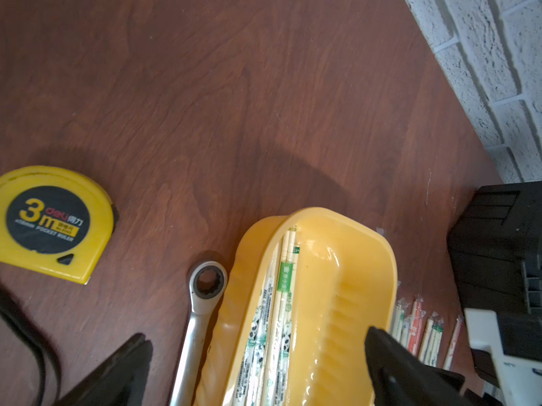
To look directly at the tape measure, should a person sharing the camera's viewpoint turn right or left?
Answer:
Left
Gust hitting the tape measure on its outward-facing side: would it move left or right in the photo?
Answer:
Right
